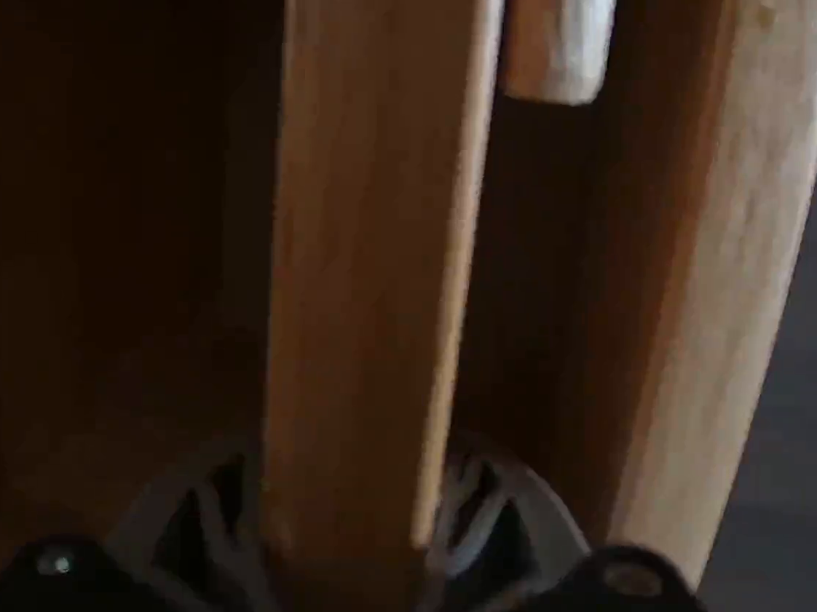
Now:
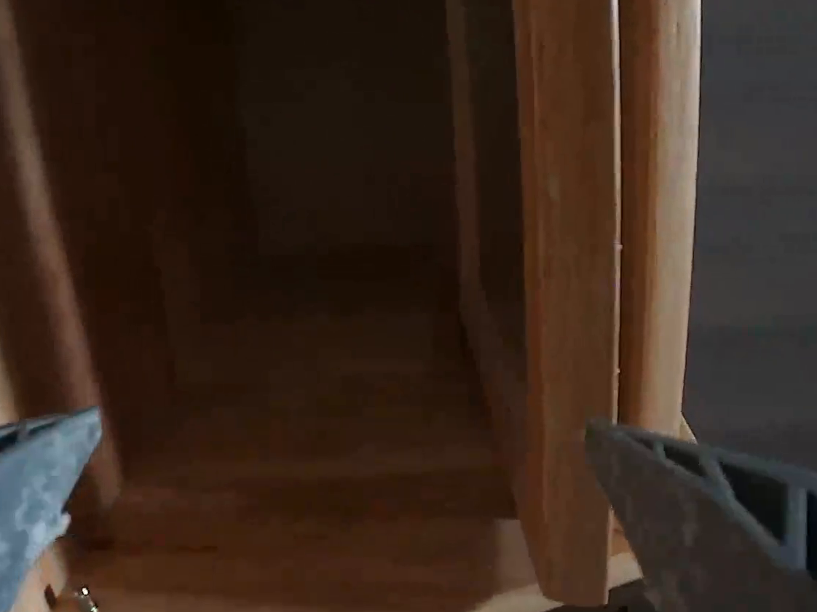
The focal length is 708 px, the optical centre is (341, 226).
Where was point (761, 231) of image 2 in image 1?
out of view
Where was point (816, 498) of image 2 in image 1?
on the gripper
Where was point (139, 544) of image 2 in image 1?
out of view
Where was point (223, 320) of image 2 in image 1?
[110, 403]
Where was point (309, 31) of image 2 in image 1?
hidden
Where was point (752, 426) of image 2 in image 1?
out of view
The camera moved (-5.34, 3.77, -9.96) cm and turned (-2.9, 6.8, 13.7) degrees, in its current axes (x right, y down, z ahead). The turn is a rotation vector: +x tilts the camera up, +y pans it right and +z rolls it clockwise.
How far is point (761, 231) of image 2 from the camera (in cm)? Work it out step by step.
In image 1: out of view, so can't triangulate
Depth by eye ≈ 103.2 cm
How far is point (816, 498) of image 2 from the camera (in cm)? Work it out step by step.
In image 1: it moves with the camera, so can't triangulate
Depth by eye ≈ 7.2 cm
